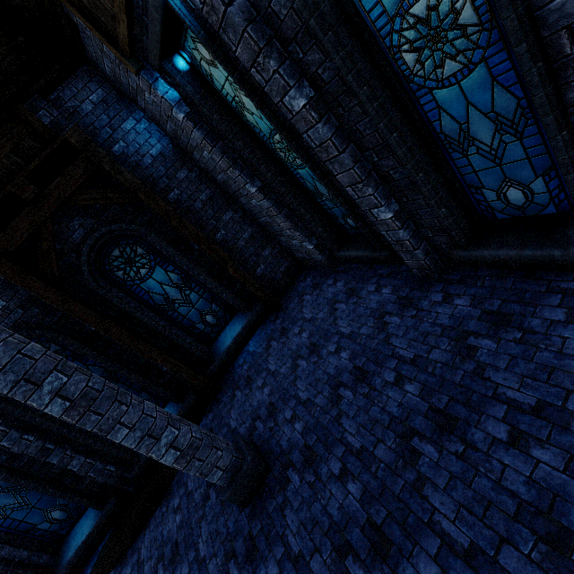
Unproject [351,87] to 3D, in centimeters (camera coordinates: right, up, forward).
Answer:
(72, 223, 321)

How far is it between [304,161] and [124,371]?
6252 mm

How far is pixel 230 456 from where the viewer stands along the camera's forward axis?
181 inches

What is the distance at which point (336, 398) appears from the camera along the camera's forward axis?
481 centimetres

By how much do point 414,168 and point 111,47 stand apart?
5.49m

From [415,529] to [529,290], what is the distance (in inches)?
123

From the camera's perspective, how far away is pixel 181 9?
3658 millimetres

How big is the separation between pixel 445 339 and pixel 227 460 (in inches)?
150

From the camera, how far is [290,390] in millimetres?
5793

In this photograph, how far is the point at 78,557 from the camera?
6.77 metres

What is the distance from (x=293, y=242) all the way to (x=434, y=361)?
485cm

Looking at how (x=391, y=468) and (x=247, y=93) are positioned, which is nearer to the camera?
(x=391, y=468)

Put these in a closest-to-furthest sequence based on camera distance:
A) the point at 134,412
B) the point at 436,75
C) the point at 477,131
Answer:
1. the point at 436,75
2. the point at 477,131
3. the point at 134,412

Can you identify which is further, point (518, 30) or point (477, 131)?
point (477, 131)

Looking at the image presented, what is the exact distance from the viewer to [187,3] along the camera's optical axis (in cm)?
361

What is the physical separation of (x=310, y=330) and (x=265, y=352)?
1.57 metres

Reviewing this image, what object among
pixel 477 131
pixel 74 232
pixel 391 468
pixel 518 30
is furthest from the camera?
pixel 74 232

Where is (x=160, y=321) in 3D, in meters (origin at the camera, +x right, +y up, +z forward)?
(-3.24, -0.88, 7.33)

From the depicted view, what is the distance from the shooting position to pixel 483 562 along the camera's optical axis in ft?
8.21

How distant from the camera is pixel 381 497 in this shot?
3396 millimetres

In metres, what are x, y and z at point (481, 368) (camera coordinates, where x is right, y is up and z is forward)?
(2.37, -0.99, 3.50)

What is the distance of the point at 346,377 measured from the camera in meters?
4.95

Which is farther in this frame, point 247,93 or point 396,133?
point 247,93
